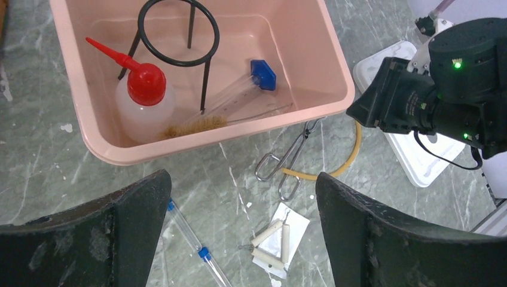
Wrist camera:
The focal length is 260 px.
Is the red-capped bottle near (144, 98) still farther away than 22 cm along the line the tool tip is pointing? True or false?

false

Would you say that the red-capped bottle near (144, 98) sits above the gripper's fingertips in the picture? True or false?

true

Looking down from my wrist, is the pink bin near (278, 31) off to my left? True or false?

false

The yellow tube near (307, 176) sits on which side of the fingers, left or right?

right

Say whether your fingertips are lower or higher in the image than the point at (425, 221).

higher

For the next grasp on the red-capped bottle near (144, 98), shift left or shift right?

left

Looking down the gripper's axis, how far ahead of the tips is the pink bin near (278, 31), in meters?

0.309 m

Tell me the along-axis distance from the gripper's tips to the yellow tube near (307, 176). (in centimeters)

14.9 cm

